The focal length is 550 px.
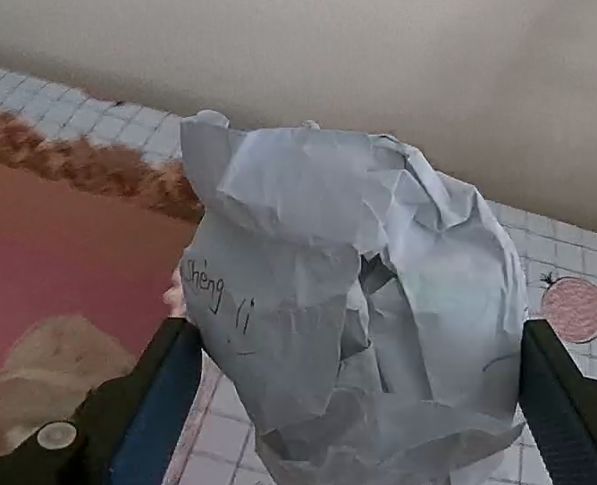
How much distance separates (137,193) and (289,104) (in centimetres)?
26.5

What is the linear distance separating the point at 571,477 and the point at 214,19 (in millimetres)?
516

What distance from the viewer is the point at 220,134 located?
0.353 feet

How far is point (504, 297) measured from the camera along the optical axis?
4.02 inches

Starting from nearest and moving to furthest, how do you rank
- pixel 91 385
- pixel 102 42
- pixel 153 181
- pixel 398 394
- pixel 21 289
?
pixel 398 394, pixel 91 385, pixel 153 181, pixel 21 289, pixel 102 42

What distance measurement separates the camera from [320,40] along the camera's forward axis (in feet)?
1.612

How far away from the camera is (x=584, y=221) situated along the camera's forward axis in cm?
55.0

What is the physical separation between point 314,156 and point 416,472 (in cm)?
6.6

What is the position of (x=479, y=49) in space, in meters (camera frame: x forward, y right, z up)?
(0.452, 0.162, 0.172)

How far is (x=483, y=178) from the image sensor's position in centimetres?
55.0

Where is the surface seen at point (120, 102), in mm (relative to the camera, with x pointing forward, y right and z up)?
(524, -183, 138)

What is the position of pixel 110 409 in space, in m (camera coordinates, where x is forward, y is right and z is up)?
(0.083, -0.031, -0.028)

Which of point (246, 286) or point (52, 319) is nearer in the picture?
point (246, 286)

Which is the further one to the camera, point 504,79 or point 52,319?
point 504,79

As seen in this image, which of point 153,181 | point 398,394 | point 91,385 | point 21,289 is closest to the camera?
point 398,394

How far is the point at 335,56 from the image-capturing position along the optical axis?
1.640 feet

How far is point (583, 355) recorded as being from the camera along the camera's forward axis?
0.387 m

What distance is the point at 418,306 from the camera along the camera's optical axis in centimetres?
9.7

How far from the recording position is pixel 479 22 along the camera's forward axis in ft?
1.429

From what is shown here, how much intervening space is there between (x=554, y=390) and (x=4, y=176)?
0.372 m

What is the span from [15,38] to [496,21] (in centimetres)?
55.9

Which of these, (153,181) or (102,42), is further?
(102,42)

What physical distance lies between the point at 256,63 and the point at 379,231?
0.470 m
